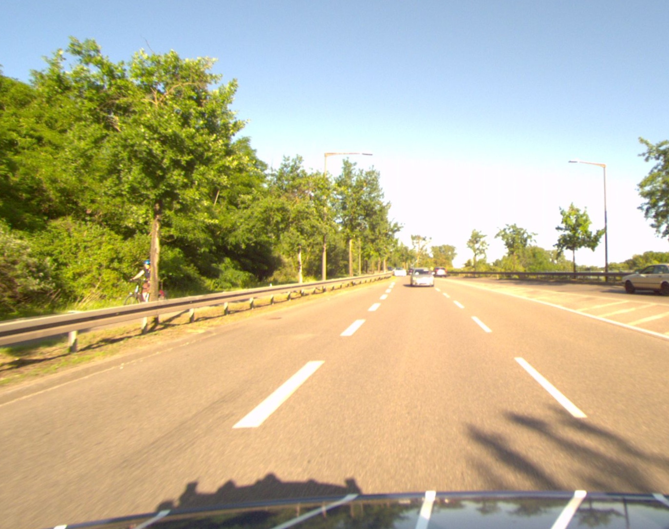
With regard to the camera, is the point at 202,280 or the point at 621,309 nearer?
the point at 621,309

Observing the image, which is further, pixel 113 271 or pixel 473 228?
pixel 473 228

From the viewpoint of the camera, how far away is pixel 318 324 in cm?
1373

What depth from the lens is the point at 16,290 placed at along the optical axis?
14.7 m

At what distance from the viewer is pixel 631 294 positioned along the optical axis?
18.4m

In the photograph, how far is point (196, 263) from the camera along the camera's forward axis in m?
25.7

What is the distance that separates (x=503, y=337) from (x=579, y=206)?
95.2ft

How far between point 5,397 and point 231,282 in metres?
23.8

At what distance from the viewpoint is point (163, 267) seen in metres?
21.8

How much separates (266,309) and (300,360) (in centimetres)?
875

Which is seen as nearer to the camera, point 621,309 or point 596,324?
point 596,324

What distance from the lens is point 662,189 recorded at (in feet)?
69.1

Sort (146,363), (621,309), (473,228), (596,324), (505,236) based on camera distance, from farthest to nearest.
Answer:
(473,228) > (505,236) > (621,309) > (596,324) > (146,363)

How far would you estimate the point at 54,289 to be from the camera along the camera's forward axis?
55.5ft

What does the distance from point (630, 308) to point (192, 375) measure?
43.5 ft

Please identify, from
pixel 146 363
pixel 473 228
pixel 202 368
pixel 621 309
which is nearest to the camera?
pixel 202 368

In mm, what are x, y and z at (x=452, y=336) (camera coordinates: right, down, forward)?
(2847, 1707, 10060)

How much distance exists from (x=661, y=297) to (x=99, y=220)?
81.3ft

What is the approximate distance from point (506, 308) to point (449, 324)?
4.15 m

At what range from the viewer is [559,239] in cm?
3460

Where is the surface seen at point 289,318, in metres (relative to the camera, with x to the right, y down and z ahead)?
(-1.30, 1.84, 15.62)

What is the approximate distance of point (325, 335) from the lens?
11348 mm

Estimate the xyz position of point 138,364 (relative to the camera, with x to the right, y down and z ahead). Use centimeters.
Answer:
(-337, 180, 899)
